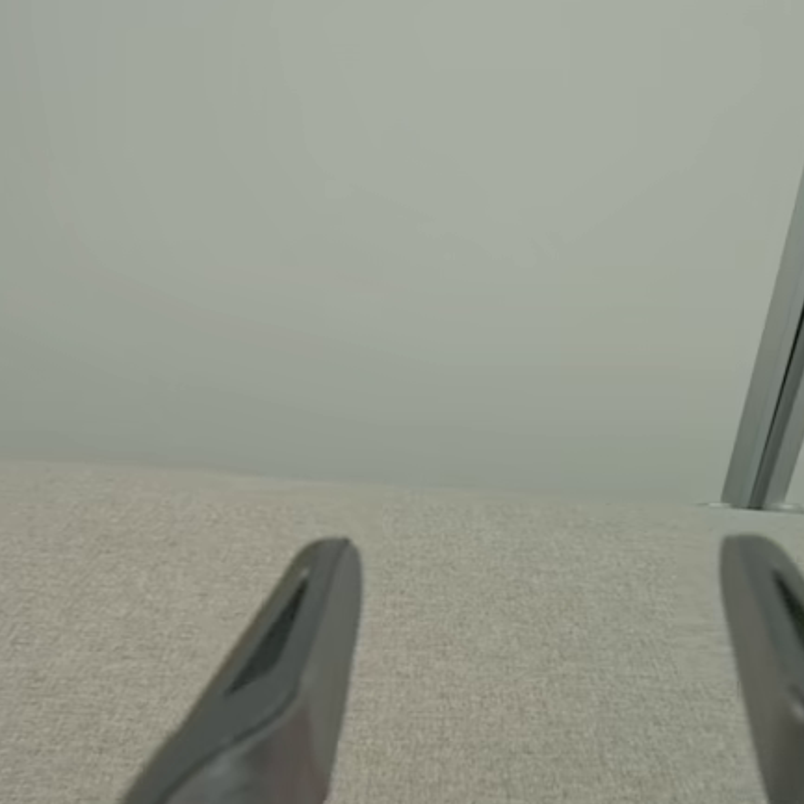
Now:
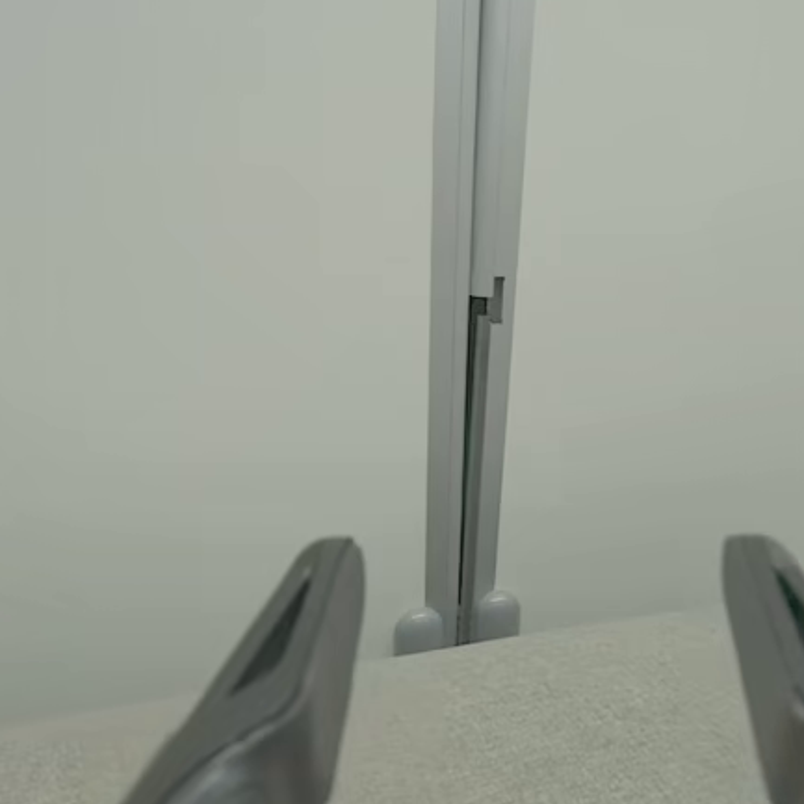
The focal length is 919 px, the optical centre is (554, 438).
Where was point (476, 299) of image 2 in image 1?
out of view
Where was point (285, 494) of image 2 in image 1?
[632, 367]
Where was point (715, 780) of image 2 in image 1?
out of view
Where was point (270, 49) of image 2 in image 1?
out of view
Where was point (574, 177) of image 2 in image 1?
out of view
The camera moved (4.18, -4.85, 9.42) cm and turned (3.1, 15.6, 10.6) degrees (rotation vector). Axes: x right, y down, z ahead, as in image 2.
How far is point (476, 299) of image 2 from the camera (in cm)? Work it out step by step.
In image 1: out of view, so can't triangulate
Estimated depth: about 67.1 cm
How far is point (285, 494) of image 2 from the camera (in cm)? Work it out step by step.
In image 1: (632, 367)
Lens distortion: small
Corrected for the turn = (632, 367) rotated by (-3.1, -15.6, -10.6) degrees = (371, 426)
Disparity in x = 371 - 285 = 86 px
Pixels from centre = 371 - 554 = -183 px
Depth = (focal length * move right - pixels from centre * move ahead) / disparity = (919 * 4.18 - (-183) * 9.42) / 86 = (3841.42 - (-1723.86)) / 86 = 5565.28 / 86 = 64.7 cm
